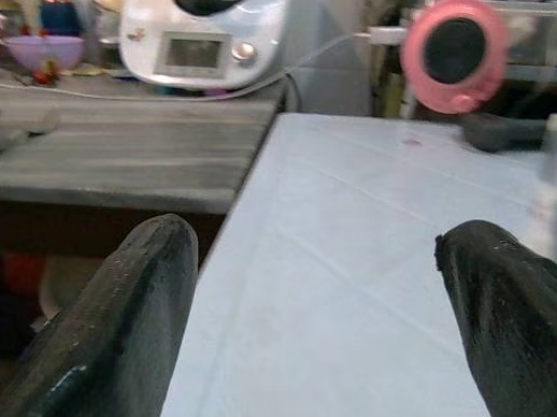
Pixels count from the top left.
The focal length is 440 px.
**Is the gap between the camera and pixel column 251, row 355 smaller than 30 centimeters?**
Yes

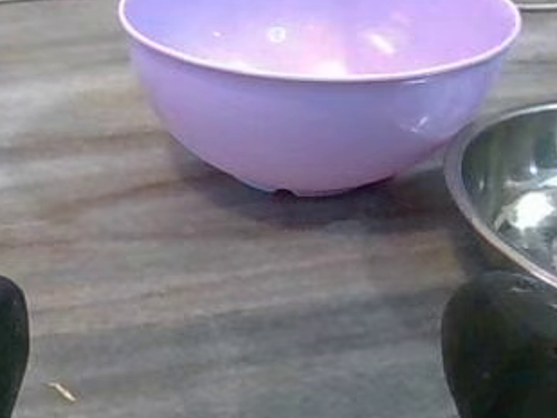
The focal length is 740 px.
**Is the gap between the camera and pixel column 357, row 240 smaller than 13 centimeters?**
No

